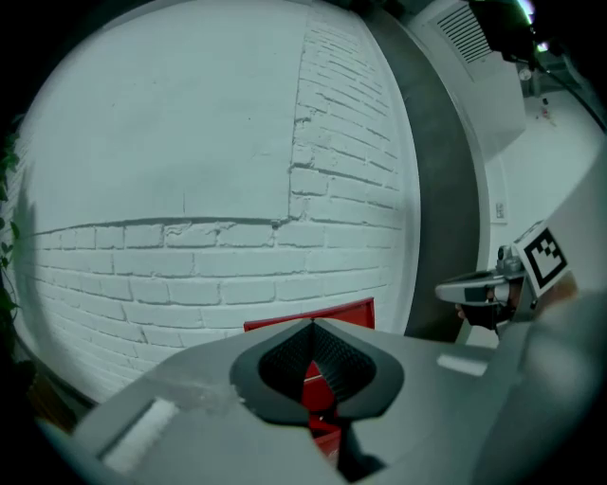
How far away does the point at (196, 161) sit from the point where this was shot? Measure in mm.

231 millimetres

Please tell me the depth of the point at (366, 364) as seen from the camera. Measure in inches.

2.0 inches

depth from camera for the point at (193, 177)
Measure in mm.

233 millimetres

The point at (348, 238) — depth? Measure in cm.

36.6 centimetres

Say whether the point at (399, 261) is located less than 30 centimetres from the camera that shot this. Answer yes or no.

no

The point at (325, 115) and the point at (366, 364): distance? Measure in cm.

49.1 centimetres

